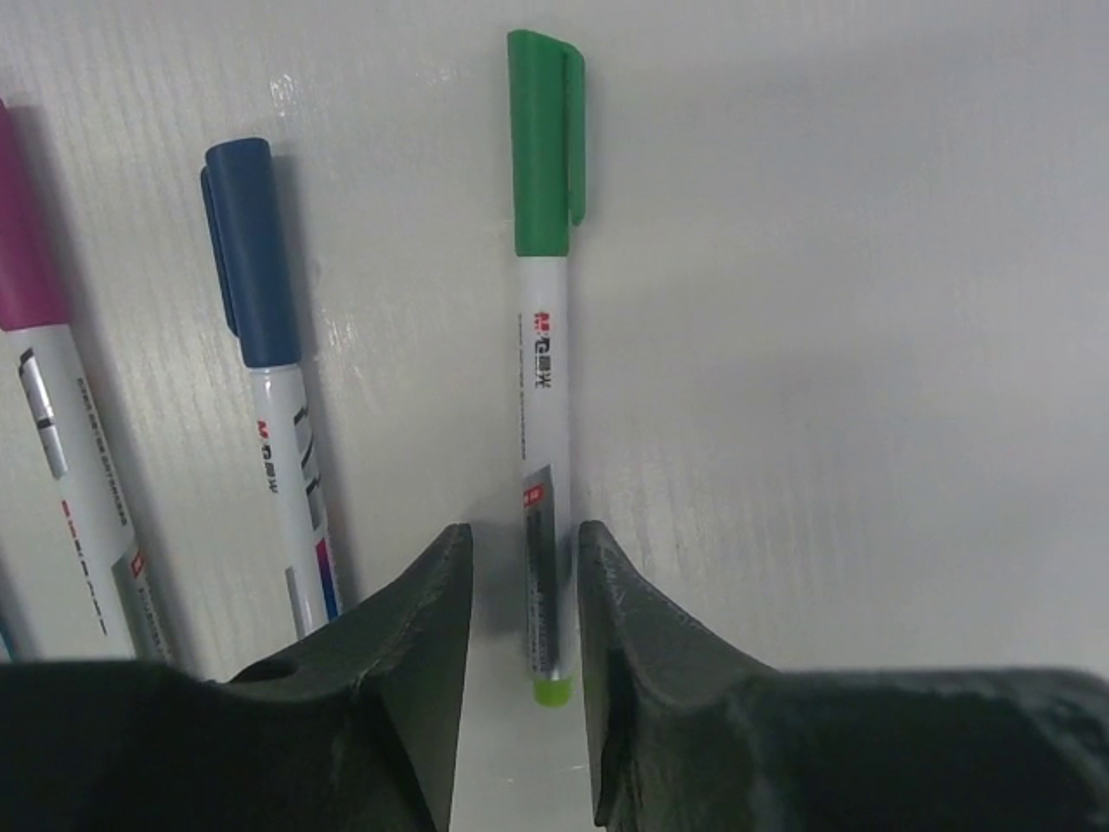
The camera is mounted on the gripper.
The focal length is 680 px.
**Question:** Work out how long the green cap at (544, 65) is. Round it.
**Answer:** 4 cm

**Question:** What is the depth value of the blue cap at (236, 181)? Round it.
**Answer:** 12 cm

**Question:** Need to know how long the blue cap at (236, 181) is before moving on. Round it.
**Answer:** 4 cm

